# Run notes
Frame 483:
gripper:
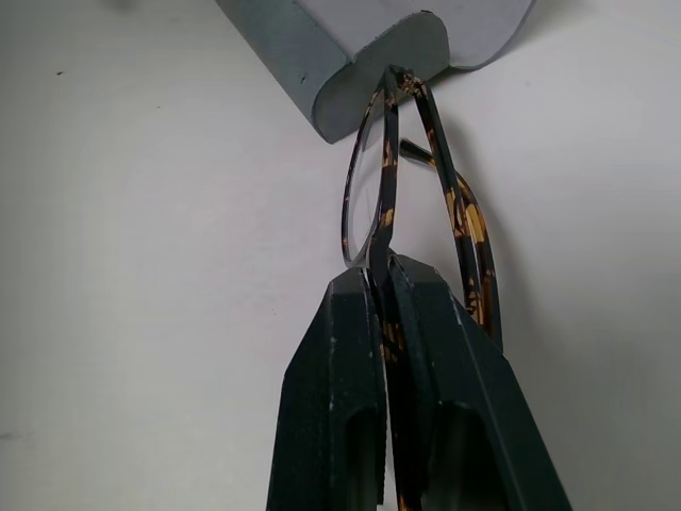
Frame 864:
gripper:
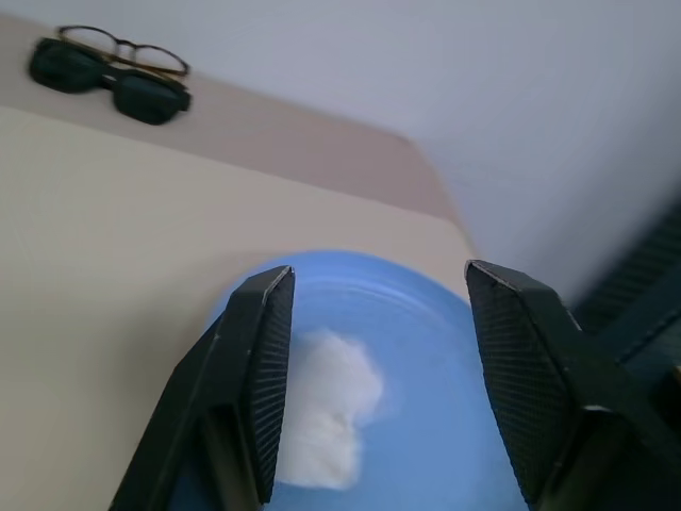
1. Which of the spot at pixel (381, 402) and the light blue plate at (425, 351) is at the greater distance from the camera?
The light blue plate at (425, 351)
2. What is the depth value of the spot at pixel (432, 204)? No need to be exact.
Approximately 47 centimetres
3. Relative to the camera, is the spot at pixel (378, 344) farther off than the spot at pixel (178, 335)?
Yes
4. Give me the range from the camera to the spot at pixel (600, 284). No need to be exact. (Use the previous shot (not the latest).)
Approximately 11 centimetres
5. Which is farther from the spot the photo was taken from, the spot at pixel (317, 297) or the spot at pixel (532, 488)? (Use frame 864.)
The spot at pixel (317, 297)
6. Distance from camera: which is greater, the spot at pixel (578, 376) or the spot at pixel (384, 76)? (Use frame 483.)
The spot at pixel (384, 76)
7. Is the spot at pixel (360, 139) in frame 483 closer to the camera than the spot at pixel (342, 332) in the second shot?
Yes
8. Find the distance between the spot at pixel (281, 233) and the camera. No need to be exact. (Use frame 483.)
Approximately 14 centimetres
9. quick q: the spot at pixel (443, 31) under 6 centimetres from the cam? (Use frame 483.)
No
